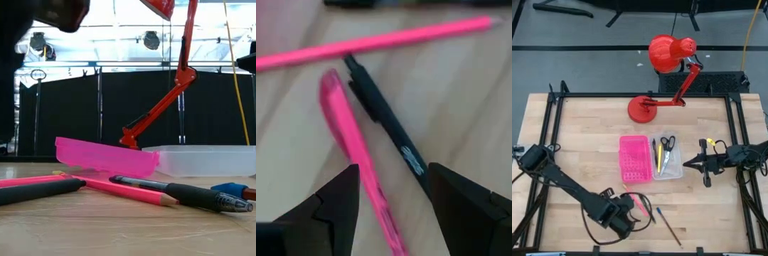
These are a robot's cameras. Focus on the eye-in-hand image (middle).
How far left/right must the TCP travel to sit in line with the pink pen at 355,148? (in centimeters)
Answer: Roughly 2 cm to the left.
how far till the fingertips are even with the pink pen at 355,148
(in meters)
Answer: 0.03 m or so.
